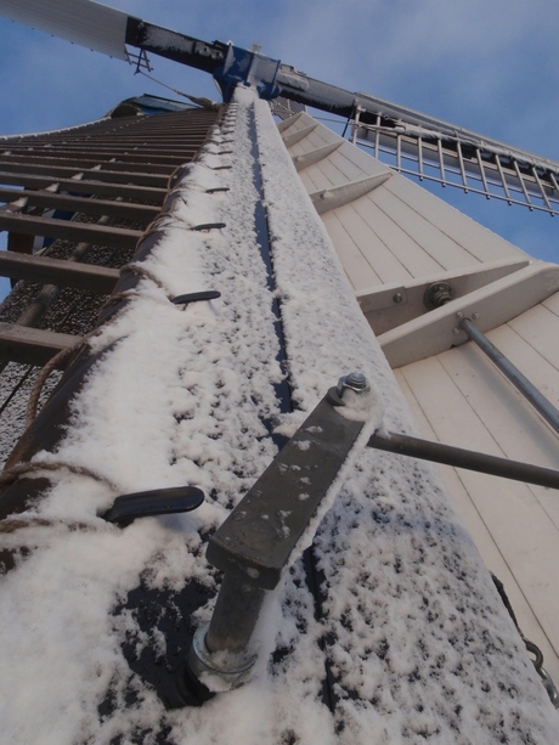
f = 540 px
How far from the galvanized metal rod at column 233, row 615 is the iron fitting at column 218, row 665? 0.053 m
What's your best estimate of how long the iron fitting at column 218, row 665 is? 0.045 m
Tell me how wide the galvanized metal rod at column 233, row 615 is. 0.027 m
Give me the range from the camera to the iron fitting at column 218, row 665. 0.372 m
